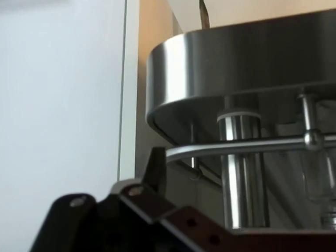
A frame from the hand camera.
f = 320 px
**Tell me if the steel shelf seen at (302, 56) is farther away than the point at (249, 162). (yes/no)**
No.

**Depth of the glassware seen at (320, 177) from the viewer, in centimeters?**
Somewhere near 19.9 cm.

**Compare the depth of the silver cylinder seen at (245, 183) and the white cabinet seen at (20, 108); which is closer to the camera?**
The silver cylinder, it seems.

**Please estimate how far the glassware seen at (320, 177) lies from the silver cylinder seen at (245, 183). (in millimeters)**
They're about 49 mm apart.

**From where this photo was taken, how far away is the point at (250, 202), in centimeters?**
Approximately 21.4 cm.

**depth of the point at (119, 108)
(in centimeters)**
About 39.7 cm from the camera.

